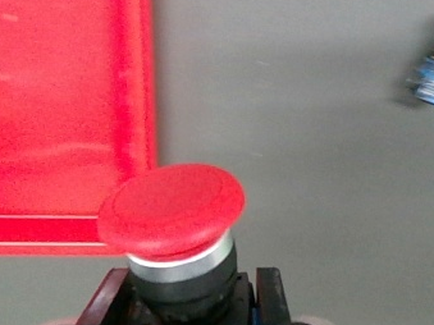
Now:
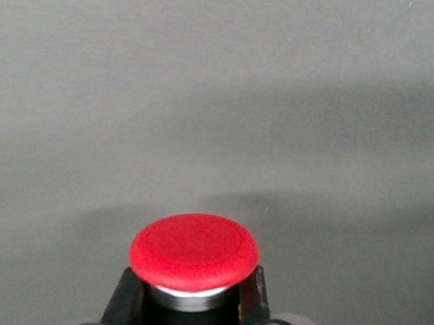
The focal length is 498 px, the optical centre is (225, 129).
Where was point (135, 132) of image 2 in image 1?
out of view
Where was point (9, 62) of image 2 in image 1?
out of view
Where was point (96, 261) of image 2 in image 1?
[399, 44]
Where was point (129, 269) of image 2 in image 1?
on the gripper
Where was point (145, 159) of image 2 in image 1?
out of view
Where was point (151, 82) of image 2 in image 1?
out of view
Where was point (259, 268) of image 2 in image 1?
on the gripper
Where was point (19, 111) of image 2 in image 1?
out of view
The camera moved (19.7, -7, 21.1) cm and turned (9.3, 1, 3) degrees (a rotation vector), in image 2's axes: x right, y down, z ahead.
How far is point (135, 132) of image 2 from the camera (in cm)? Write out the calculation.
In image 1: out of view, so can't triangulate
Depth ≈ 20.9 cm
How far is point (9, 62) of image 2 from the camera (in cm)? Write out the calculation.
In image 1: out of view, so can't triangulate
Depth ≈ 20.0 cm
